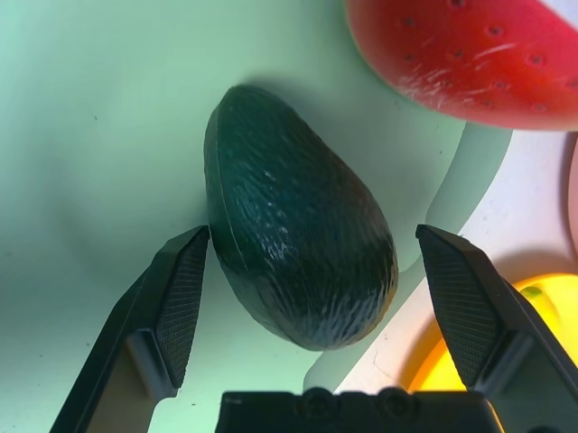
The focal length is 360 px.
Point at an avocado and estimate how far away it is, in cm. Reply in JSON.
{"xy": [303, 243], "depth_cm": 11.2}
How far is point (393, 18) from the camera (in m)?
0.13
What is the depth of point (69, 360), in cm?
13.6
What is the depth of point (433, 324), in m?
0.19
